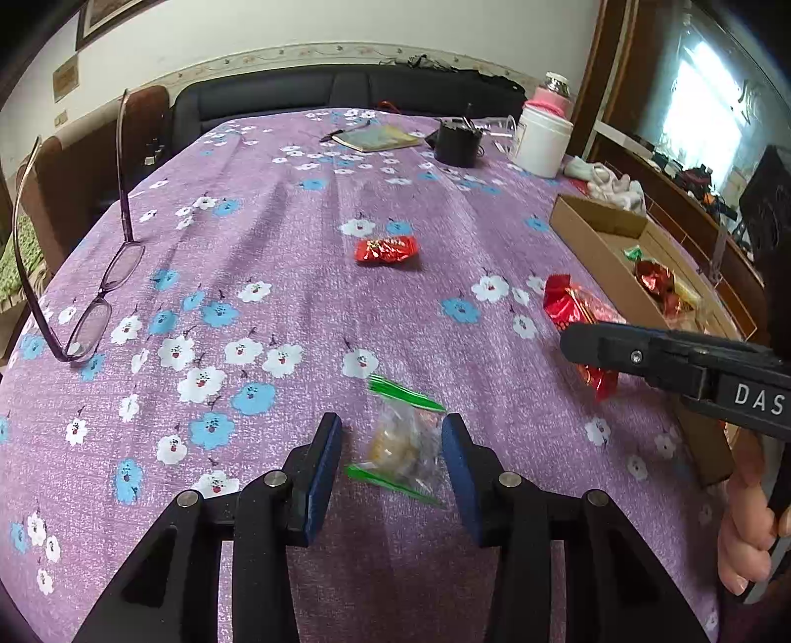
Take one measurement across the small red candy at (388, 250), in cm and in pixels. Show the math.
Real size ≈ 4.3 cm
Opposite edges: (354, 254), (418, 247)
Size in pixels = sqrt((418 - 354)^2 + (254 - 247)^2) = 64 px
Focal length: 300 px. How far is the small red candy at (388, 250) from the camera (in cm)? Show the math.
Distance from the camera = focal length * real size / size in pixels = 300 * 4.3 / 64 = 20.2 cm
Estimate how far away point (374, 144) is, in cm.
35.4
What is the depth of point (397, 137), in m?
0.378
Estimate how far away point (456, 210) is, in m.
0.253
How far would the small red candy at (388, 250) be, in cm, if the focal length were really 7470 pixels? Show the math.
Distance from the camera = focal length * real size / size in pixels = 7470 * 4.3 / 64 = 501.9 cm
